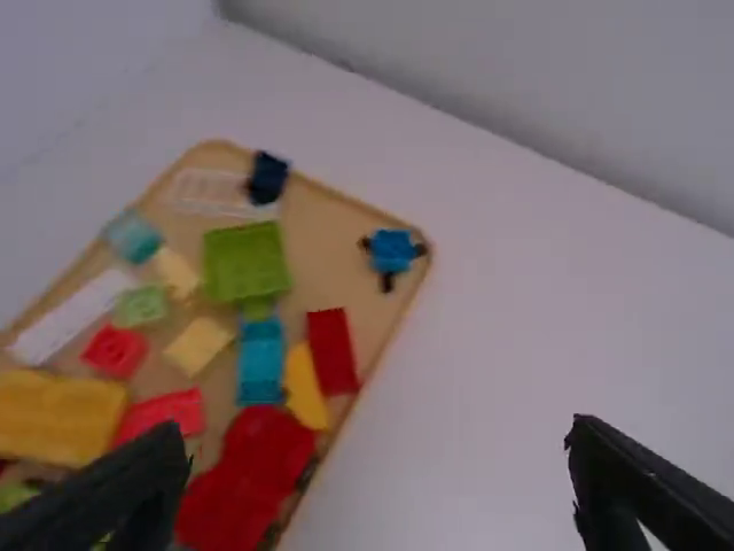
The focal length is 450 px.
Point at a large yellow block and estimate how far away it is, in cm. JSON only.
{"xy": [57, 413], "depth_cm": 30.5}
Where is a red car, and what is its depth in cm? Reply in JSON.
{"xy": [248, 478], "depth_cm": 28.7}
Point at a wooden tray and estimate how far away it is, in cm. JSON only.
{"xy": [403, 295], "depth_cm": 38.7}
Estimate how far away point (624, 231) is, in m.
0.441
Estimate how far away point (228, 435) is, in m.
0.299
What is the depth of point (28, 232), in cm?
40.0
